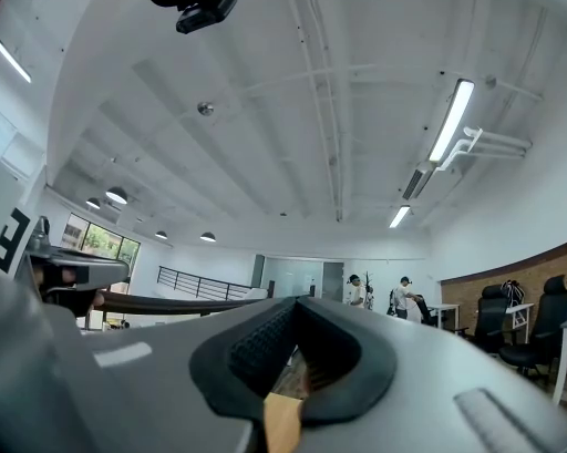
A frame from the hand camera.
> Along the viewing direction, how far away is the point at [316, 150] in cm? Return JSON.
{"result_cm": 266}
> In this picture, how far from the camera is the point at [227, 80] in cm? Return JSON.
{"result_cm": 161}
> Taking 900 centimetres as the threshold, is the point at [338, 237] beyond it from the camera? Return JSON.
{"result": false}
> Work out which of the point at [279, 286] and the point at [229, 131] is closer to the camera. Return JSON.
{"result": "point at [229, 131]"}
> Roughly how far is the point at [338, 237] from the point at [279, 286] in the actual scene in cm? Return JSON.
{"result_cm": 271}
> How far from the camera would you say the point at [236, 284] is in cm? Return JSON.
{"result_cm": 519}
